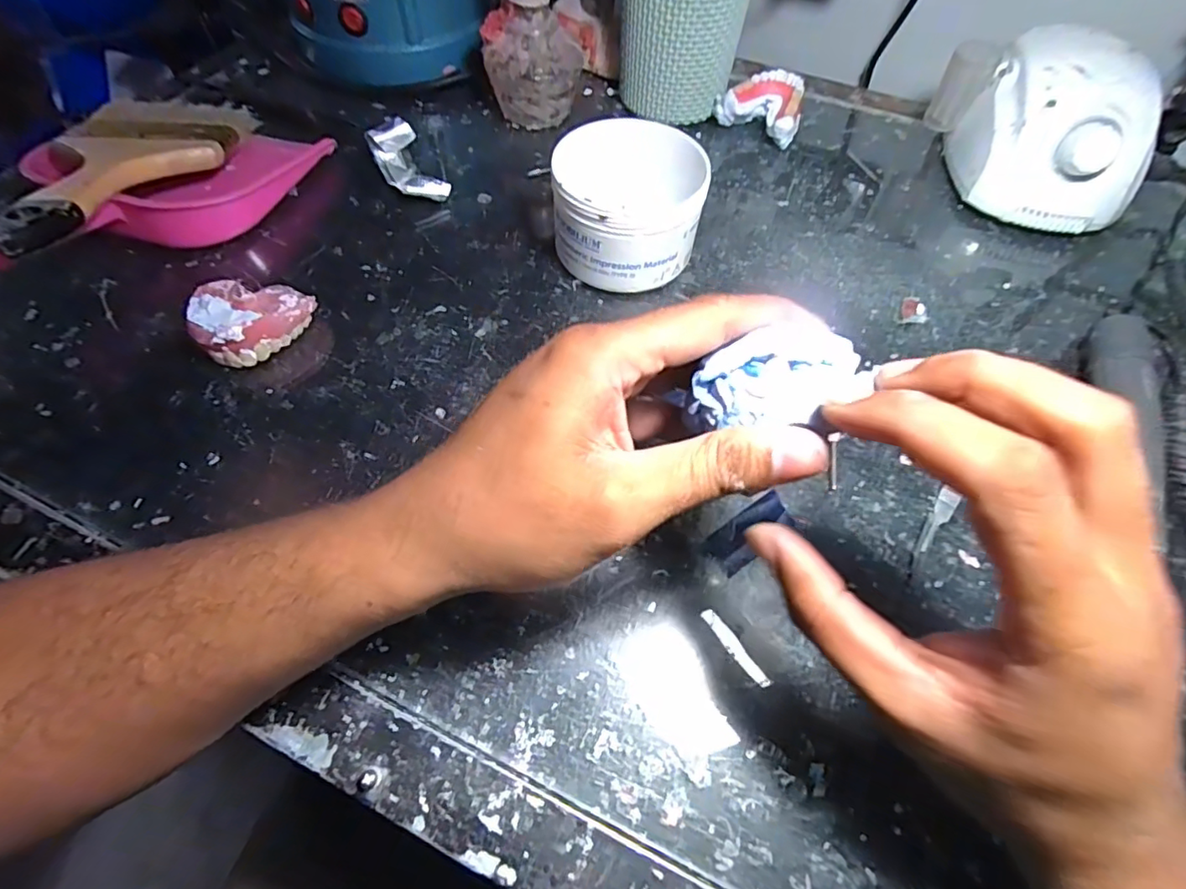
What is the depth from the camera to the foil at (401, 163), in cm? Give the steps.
Edges: (386, 119), (443, 202)
Real size parallel to the image plane ~ 7.1 cm
Size in pixels = sqrt((443 - 386)**2 + (202 - 119)**2) = 101 px
Focal length ~ 560 px
Depth = focal length * real size / size in pixels = 560 * 7.1 / 101 = 39.4 cm
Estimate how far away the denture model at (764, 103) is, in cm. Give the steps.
Edges: (717, 98), (798, 130)
Real size parallel to the image plane ~ 6.9 cm
Size in pixels = sqrt((798 - 717)**2 + (130 - 98)**2) = 87 px
Depth = focal length * real size / size in pixels = 560 * 6.9 / 87 = 44.4 cm
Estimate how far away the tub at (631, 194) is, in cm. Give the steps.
Edges: (630, 117), (630, 293)
Real size parallel to the image plane ~ 10.8 cm
Size in pixels = 293 - 117 = 176 px
Depth = focal length * real size / size in pixels = 560 * 10.8 / 176 = 34.4 cm
